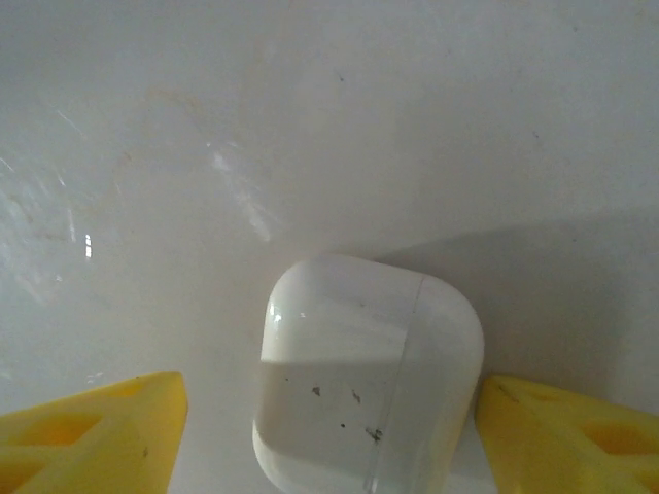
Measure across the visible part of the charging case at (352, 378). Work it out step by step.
Actual size ≈ 4.4 cm
Edges: (263, 368), (474, 392)
Apparent size = √((474 - 263)² + (392 - 368)²) = 212 px
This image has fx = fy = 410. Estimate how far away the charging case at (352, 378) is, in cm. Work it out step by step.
Distance from the camera = focal length × actual size / apparent size = 410 × 4.4 / 212 = 8.5 cm
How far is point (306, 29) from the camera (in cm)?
8.1
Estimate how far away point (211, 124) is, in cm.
9.2
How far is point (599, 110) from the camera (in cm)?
7.1
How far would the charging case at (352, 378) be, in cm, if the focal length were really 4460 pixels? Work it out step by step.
Distance from the camera = focal length × actual size / apparent size = 4460 × 4.4 / 212 = 92.6 cm
